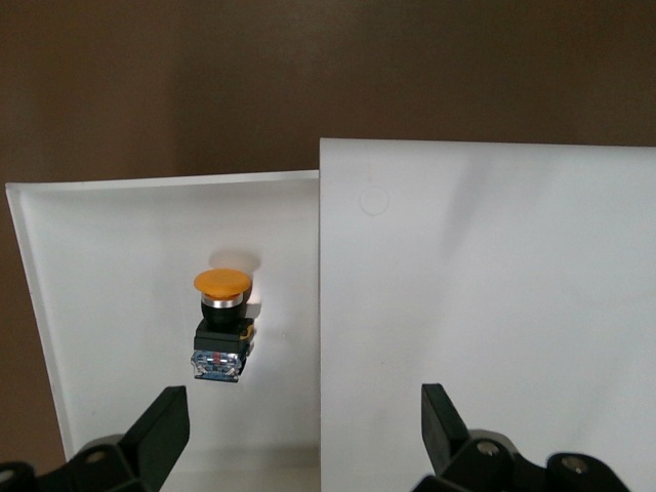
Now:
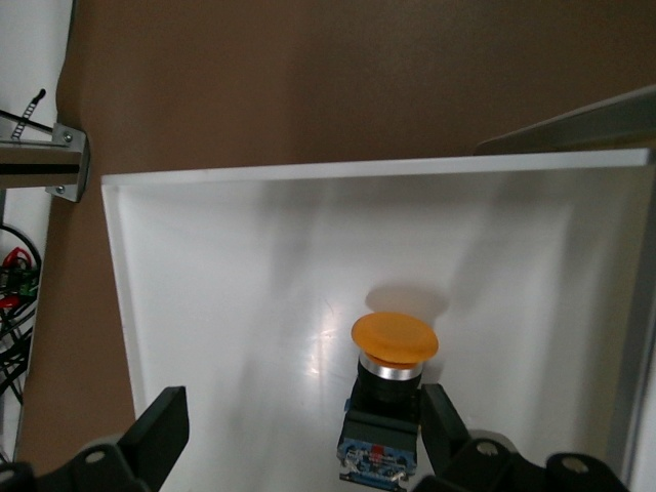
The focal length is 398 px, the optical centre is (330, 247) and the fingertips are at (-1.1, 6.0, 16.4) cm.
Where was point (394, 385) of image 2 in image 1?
[223, 311]
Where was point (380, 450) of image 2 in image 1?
[218, 355]
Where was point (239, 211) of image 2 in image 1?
[121, 207]
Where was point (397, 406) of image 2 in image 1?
[227, 325]
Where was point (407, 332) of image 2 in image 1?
[232, 279]
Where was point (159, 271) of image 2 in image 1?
[58, 250]
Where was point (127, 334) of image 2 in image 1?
[34, 299]
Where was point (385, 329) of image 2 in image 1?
[218, 278]
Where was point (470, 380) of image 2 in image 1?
[280, 308]
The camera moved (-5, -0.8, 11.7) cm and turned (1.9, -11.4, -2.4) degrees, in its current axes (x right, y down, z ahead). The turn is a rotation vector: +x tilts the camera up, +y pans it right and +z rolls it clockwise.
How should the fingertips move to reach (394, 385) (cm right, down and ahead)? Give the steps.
Match in image 1: (223, 311)
Lens distortion: small
Without the rotation = (223, 311) rotated by (-1.9, 11.4, 2.4) degrees = (301, 320)
Shift in x = 301 - 394 = -93 px
Pixels from centre = 301 - 330 = -29 px
Depth = (focal length * move right - pixels from centre * move ahead) / shift = (398 * (-5) - (-29) * 11.7) / (-93) = (-1990 - (-339.3)) / (-93) = -1650.7 / (-93) = 17.7 cm
Right of the camera = (x - centre x) * depth / focal length = (394 - 330) * 17.7 / 398 = 2.8 cm
Down from the camera = (y - centre y) * depth / focal length = (385 - 247) * 17.7 / 398 = 6.1 cm
Offset = (right, down, depth) - fingertips = (2.8, 6.1, 17.7) - (-1.1, 6.0, 16.4) = (3.9, 0.1, 1.3) cm
Between the fingers? maybe
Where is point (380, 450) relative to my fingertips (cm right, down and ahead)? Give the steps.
Match in image 1: (218, 355)
Lens distortion: small
Without the rotation = (218, 355) rotated by (-1.9, 11.4, 2.4) degrees = (295, 362)
Shift in y = 362 - 450 = -88 px
Pixels from centre = 362 - 247 = 115 px
Depth = (focal length * move down - pixels from centre * move ahead) / shift = (398 * (-0.8) - 115 * 11.7) / (-88) = (-318.4 - 1345.5) / (-88) = -1663.9 / (-88) = 18.9 cm
Right of the camera = (x - centre x) * depth / focal length = (380 - 330) * 18.9 / 398 = 2.4 cm
Down from the camera = (y - centre y) * depth / focal length = (450 - 247) * 18.9 / 398 = 9.6 cm
Offset = (right, down, depth) - fingertips = (2.4, 9.6, 18.9) - (-1.1, 6.0, 16.4) = (3.5, 3.6, 2.5) cm
Between the fingers? no
